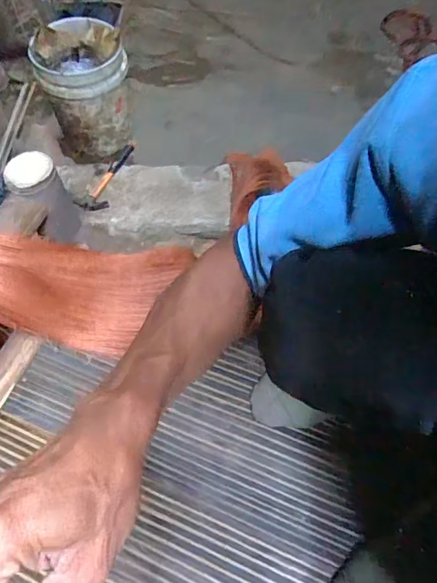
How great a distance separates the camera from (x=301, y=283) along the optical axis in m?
0.33

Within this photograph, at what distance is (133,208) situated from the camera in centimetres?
119.5

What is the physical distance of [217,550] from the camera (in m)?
0.59

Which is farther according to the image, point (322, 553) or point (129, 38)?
point (129, 38)

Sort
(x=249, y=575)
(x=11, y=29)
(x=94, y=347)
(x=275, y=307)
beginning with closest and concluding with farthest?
1. (x=275, y=307)
2. (x=249, y=575)
3. (x=94, y=347)
4. (x=11, y=29)

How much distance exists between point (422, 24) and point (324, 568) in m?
2.31

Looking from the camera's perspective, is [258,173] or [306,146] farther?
[306,146]

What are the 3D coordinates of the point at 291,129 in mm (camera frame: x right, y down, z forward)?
(318, -706, 1974)

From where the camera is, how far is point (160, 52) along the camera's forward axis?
79.89 inches

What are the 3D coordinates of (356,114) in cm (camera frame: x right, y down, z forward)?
(58.6, -75.4, 192.6)

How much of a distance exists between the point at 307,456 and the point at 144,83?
176.6 cm

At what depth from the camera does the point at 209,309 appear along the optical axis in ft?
1.20

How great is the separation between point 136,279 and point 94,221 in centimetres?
47.0

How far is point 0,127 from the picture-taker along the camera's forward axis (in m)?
1.33

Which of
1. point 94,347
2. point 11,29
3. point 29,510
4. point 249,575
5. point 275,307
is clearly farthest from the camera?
point 11,29

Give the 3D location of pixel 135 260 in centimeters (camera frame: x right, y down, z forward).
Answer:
(-13.9, -5.1, 75.5)

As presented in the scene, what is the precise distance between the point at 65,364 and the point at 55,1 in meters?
1.97

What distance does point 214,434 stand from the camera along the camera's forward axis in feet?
2.15

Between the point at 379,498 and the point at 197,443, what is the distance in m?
0.26

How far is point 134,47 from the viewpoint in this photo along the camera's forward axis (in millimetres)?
1970

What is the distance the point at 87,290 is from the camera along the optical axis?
715mm

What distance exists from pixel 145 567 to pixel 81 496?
0.44m

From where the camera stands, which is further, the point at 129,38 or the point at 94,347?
the point at 129,38
